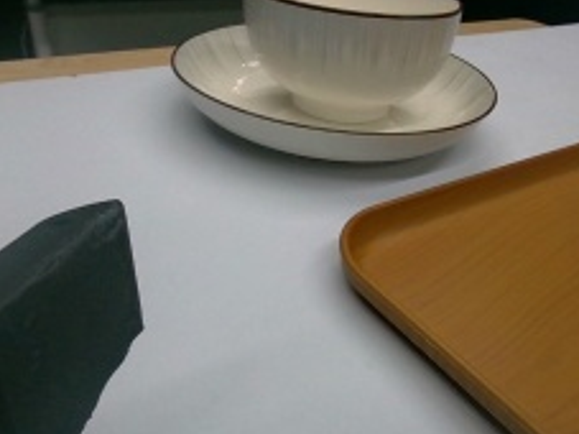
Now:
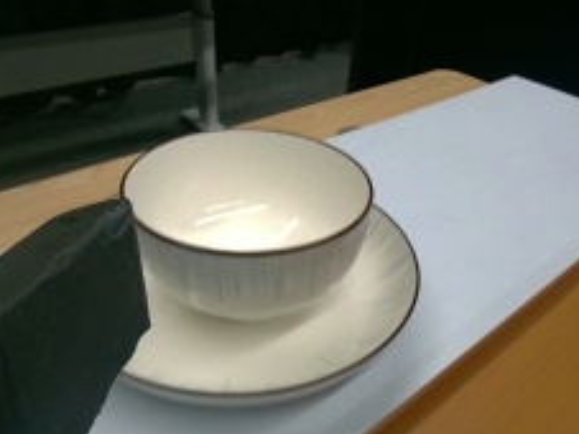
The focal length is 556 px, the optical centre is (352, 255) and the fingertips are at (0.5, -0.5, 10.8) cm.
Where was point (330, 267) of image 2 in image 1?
[421, 51]
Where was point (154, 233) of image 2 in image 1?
out of view
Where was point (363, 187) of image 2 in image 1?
[450, 1]
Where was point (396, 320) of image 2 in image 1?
[474, 114]
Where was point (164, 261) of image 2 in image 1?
[277, 23]
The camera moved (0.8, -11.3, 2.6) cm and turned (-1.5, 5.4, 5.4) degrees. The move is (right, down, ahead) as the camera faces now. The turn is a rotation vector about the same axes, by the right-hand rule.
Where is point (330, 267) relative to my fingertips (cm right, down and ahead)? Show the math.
In image 1: (421, 51)
Lens distortion: small
Without the rotation = (421, 51) rotated by (1.5, -5.4, -5.4) degrees = (349, 32)
Shift in y = 32 - 267 = -235 px
Pixels from centre = 32 - 255 = -223 px
Depth = (focal length * move down - pixels from centre * move ahead) / shift = (556 * (-11.3) - (-223) * 2.6) / (-235) = (-6282.8 - (-579.8)) / (-235) = -5703 / (-235) = 24.3 cm
Right of the camera = (x - centre x) * depth / focal length = (330 - 352) * 24.3 / 556 = -1.0 cm
Down from the camera = (y - centre y) * depth / focal length = (267 - 255) * 24.3 / 556 = 0.5 cm
Offset = (right, down, depth) - fingertips = (-1.0, 0.5, 24.3) - (0.5, -0.5, 10.8) = (-1.5, 1.0, 13.5) cm
Is that point where the fingertips would close? no
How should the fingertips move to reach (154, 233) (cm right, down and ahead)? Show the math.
In image 1: out of view, so can't triangulate
Depth by eye ≈ 22.2 cm
Right of the camera = (x - centre x) * depth / focal length = (154 - 352) * 22.2 / 556 = -7.9 cm
Down from the camera = (y - centre y) * depth / focal length = (233 - 255) * 22.2 / 556 = -0.9 cm
Offset = (right, down, depth) - fingertips = (-7.9, -0.9, 22.2) - (0.5, -0.5, 10.8) = (-8.4, -0.4, 11.4) cm
Is that point where the fingertips would close? no
